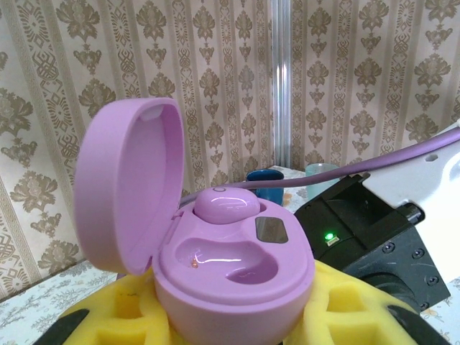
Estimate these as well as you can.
Distance to the camera of the rounded lilac clamshell charging case near (228, 256), compared with the dark blue mug: closer.
the depth move for the earbud to reach the dark blue mug, relative to the camera, is farther
